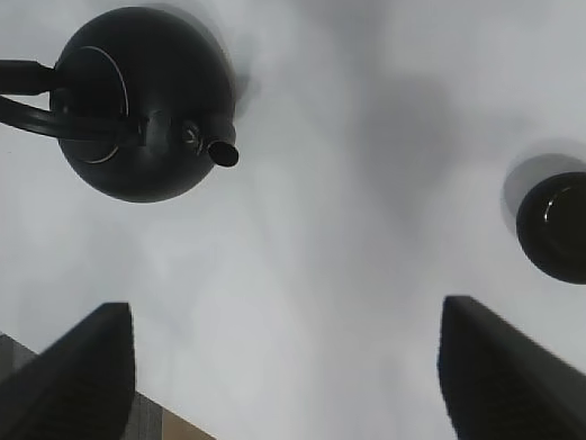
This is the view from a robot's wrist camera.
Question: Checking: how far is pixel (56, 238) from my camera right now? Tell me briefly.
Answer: The depth is 19.6 in.

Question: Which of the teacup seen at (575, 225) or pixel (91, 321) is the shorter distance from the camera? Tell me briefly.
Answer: Pixel (91, 321) is closer to the camera.

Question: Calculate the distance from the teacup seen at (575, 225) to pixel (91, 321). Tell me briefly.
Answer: Roughly 9.7 in in a straight line.

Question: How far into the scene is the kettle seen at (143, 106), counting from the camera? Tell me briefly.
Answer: 12.5 in.

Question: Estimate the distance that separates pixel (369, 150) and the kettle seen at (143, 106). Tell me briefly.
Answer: Straight line: 5.5 in.

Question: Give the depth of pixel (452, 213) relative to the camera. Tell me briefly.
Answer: About 12.9 in from the camera.

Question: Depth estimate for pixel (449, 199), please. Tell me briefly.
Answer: About 12.9 in.

